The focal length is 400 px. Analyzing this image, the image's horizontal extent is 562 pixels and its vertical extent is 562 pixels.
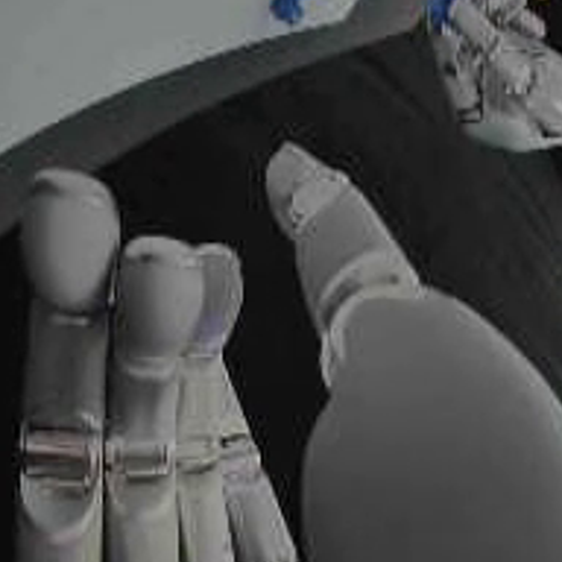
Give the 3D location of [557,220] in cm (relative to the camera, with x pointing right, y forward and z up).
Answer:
(159.4, 196.8, 33.3)

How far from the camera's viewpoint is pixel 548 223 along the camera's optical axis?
6.082ft

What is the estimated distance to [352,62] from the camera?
4.332ft

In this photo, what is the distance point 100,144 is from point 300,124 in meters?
0.844

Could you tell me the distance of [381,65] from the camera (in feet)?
4.698

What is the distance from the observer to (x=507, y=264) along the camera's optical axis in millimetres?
1404

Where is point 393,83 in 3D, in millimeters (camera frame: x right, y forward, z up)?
(419, 1429, 616)

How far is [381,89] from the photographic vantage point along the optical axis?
135.8 centimetres

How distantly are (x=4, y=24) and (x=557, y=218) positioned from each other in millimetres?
2562

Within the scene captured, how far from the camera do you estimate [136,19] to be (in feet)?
0.633

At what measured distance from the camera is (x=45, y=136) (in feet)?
0.692

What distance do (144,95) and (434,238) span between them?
107.9cm

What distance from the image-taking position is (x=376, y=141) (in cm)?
120.7

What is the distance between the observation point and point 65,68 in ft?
0.583

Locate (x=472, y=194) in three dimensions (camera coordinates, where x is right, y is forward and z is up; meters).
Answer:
(0.741, 1.437, 0.289)
